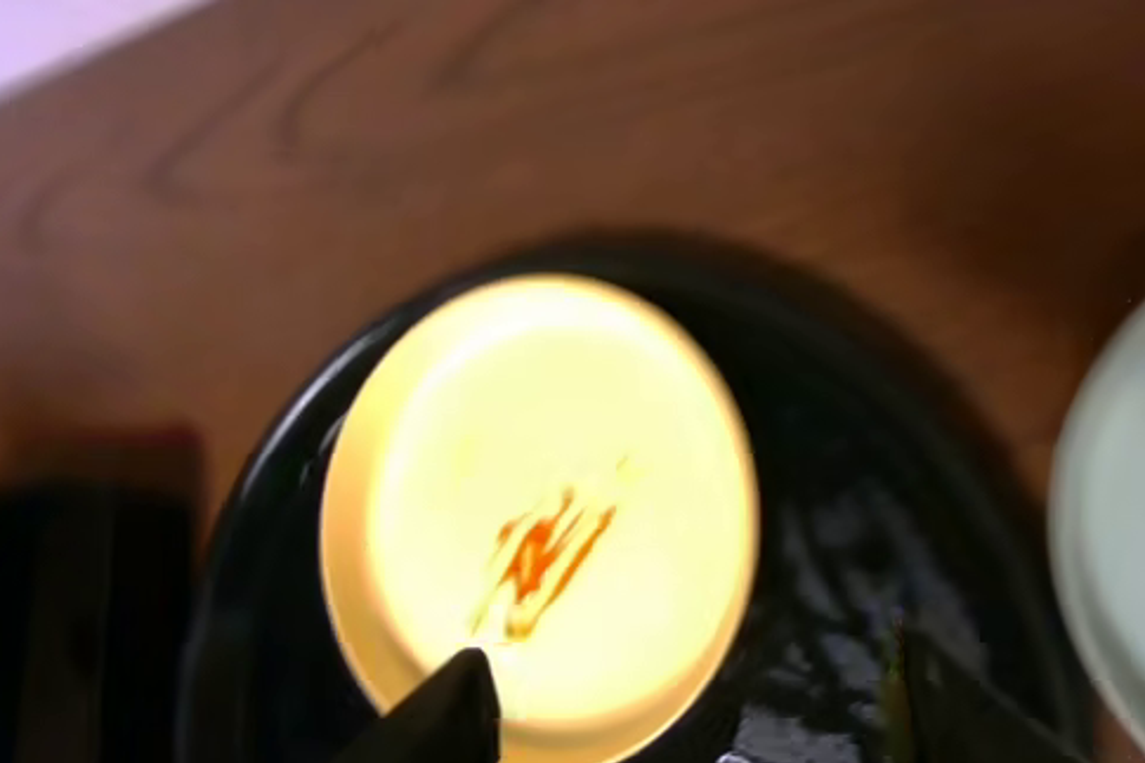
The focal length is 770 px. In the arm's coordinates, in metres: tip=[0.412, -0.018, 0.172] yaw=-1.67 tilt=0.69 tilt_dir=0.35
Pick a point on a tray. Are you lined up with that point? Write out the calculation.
Tray: at (855, 594)
Spot straight below the gripper: (853, 616)
Offset right in the image ≈ 0.001 m
Offset up in the image ≈ 0.008 m
Image right, in the arm's axes = (cos(yaw), sin(yaw)) = (cos(-1.67), sin(-1.67)) = (-0.099, -0.995)
Image up, in the arm's axes = (-sin(yaw), cos(yaw)) = (0.995, -0.099)
Move = offset right * image right + offset up * image up = 0.001 * (-0.099, -0.995) + 0.008 * (0.995, -0.099) = (0.008, -0.002) m
Target = tip + move = (0.412, -0.018) + (0.008, -0.002) = (0.420, -0.020) m
Length of the move = sqrt(0.008^2 + (-0.002)^2) = 0.008 m
Lined up (within 0.02 m)? 0.008 < 0.02, so yes
